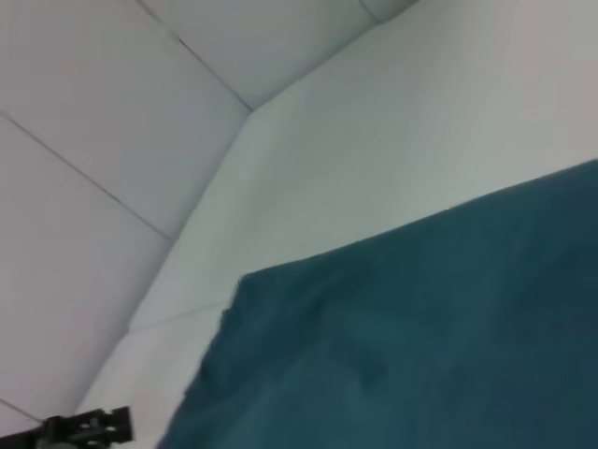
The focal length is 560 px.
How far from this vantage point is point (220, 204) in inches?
41.34

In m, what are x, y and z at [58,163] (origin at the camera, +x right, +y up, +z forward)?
(-0.432, 0.112, 1.003)

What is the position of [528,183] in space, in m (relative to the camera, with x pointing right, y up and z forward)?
(0.181, 0.035, 0.462)

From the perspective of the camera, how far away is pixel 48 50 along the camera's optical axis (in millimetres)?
1031

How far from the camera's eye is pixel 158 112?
115.1cm

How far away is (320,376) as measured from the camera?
0.499m

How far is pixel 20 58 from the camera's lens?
99.7cm

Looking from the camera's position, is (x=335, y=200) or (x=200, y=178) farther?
(x=200, y=178)

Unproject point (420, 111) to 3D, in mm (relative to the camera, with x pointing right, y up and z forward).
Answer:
(141, 141, 692)

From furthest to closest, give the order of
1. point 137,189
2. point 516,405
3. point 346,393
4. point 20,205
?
point 137,189 > point 20,205 > point 346,393 > point 516,405

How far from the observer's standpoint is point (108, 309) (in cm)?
100.1

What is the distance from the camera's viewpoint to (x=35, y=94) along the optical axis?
3.292ft

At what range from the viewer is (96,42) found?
3.590 feet

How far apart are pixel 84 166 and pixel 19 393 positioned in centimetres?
39.9

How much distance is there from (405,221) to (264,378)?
0.206 m

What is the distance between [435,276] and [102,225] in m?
0.733

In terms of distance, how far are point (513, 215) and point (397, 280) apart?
0.114 metres

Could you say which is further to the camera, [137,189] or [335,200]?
[137,189]

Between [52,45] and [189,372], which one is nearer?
[189,372]

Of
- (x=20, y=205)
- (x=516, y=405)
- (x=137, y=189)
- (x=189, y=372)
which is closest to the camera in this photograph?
(x=516, y=405)

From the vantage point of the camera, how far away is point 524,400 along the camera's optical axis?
0.339 metres

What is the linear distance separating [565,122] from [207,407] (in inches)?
17.06

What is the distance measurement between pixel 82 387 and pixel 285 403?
0.566 metres
